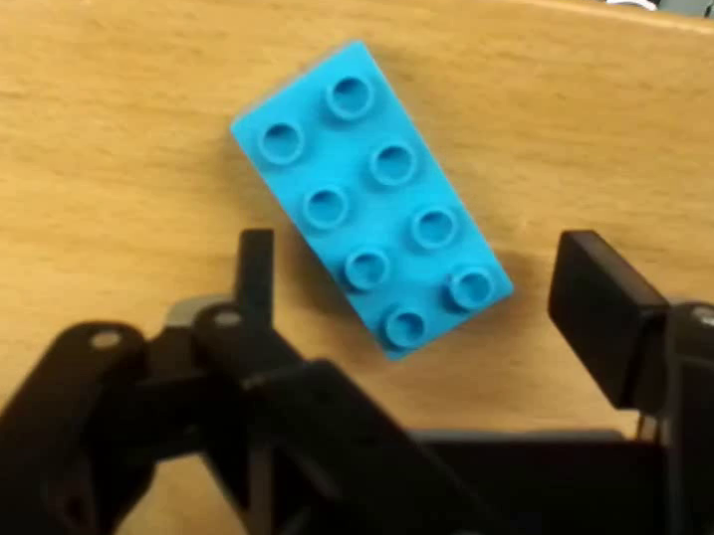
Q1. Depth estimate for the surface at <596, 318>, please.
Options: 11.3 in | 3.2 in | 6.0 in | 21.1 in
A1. 6.0 in

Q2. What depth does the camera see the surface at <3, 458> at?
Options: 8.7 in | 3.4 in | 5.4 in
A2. 3.4 in

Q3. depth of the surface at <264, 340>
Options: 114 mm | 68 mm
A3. 114 mm

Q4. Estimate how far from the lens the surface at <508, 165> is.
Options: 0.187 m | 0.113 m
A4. 0.187 m

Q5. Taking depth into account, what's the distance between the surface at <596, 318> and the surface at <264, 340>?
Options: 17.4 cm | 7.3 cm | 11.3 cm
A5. 7.3 cm

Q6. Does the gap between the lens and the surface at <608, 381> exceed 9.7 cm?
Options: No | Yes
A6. Yes

